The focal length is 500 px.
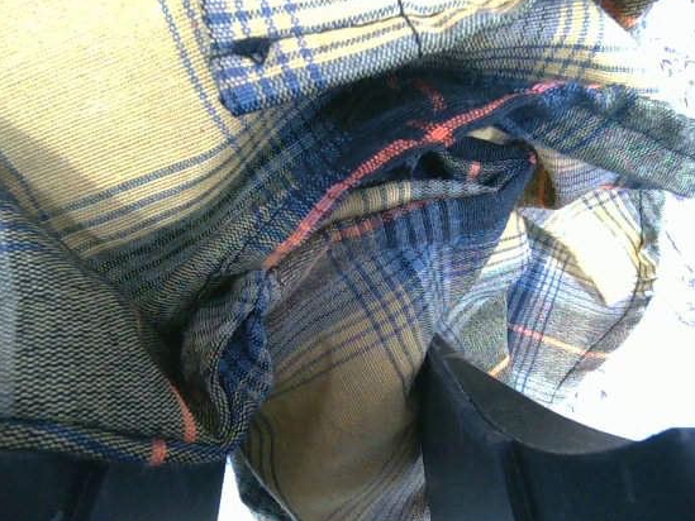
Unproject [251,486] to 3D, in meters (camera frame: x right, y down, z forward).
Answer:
(-0.022, 0.052, 0.111)

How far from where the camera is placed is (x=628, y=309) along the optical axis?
6.98 inches

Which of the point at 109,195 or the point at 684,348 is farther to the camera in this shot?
the point at 684,348

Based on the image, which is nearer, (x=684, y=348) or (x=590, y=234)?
(x=590, y=234)

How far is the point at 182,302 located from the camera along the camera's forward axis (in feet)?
0.293

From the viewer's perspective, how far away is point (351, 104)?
91 millimetres

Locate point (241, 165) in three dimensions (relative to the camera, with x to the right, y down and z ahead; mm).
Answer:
(-17, -16, 82)

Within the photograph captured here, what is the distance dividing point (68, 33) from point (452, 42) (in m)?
0.053

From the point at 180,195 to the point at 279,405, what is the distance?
51 millimetres

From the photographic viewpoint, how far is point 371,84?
0.092m

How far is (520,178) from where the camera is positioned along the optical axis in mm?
111

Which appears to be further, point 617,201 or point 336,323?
point 617,201

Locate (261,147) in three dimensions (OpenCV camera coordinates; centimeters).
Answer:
(-1.4, -1.9, 8.3)

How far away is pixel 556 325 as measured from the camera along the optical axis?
7.17 inches

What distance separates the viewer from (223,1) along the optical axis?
6.4 cm

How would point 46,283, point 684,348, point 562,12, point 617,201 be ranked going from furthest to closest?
1. point 684,348
2. point 617,201
3. point 562,12
4. point 46,283

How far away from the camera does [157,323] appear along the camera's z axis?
0.296 feet

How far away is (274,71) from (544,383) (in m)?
0.160

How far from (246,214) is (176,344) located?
0.029m

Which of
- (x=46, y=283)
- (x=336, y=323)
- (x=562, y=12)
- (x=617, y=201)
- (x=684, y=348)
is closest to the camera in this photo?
(x=46, y=283)

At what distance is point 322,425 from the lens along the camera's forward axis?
10.4cm

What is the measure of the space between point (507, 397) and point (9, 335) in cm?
7.8

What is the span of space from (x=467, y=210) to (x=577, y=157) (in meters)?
0.025
